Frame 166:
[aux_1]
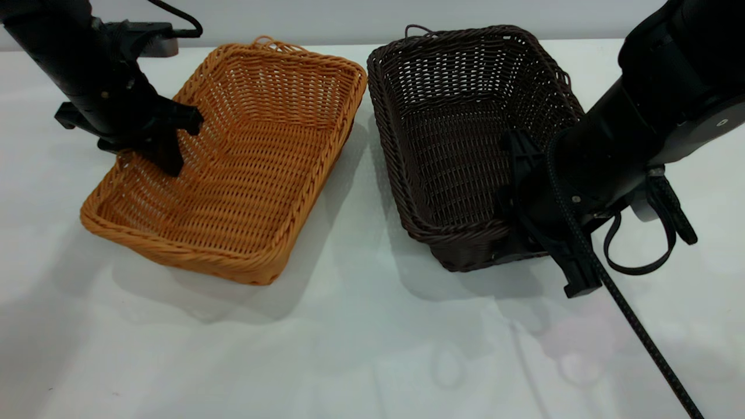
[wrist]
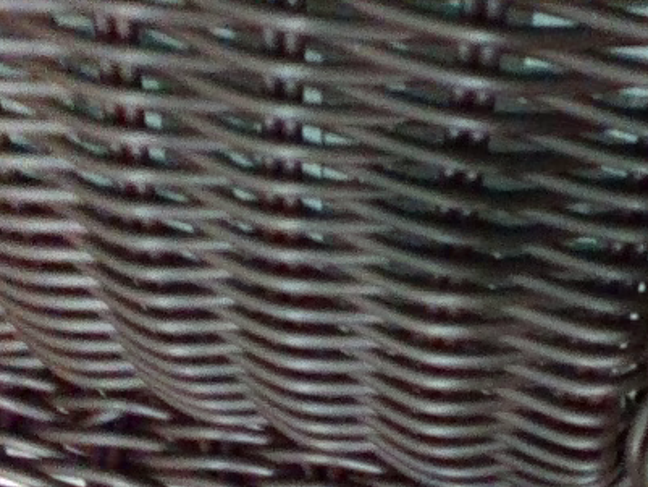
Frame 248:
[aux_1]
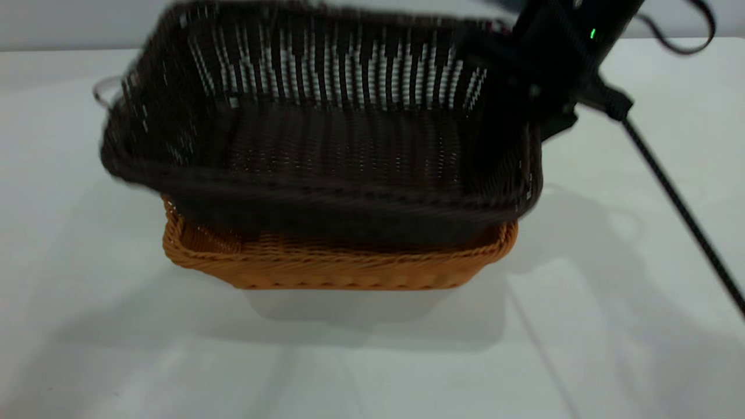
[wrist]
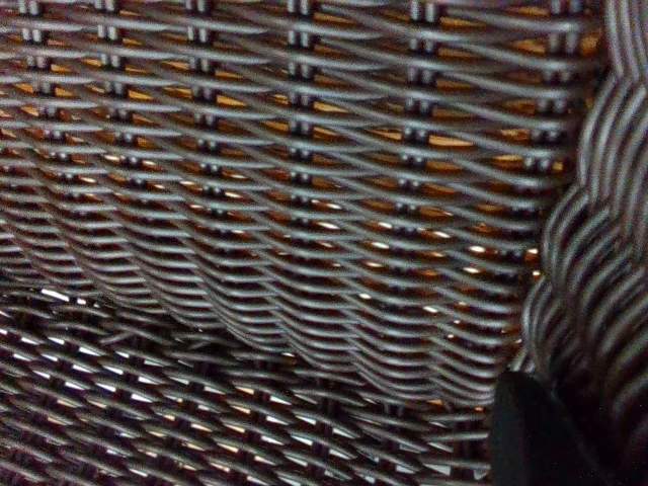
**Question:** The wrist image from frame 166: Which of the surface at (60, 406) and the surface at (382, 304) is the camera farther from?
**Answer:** the surface at (60, 406)

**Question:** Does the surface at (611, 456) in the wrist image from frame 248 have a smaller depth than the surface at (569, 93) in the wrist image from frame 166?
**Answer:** yes

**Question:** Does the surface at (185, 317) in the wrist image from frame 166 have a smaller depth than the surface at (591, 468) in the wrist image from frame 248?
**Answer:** no

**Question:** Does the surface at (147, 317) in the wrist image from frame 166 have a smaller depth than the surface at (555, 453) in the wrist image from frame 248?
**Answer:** no

